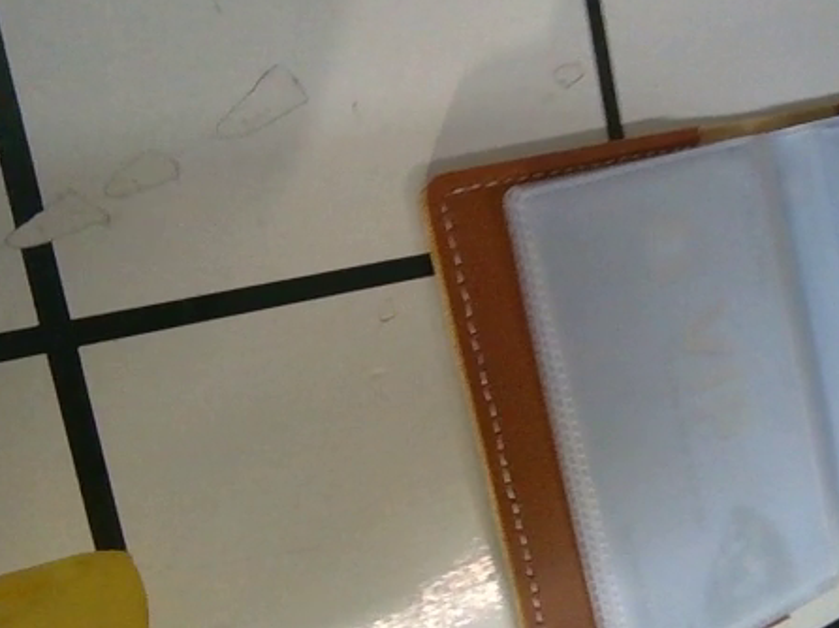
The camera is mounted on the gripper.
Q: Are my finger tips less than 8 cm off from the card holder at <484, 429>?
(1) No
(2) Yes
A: (2)
